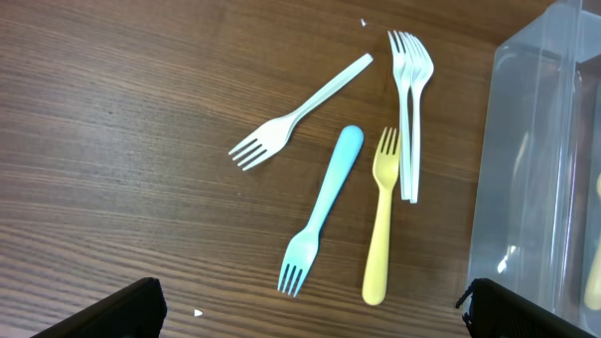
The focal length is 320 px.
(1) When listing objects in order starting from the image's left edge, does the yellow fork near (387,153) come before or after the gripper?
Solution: After
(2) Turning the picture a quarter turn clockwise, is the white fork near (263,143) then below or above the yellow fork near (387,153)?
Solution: Above
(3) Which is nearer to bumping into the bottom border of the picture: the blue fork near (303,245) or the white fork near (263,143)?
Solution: The blue fork
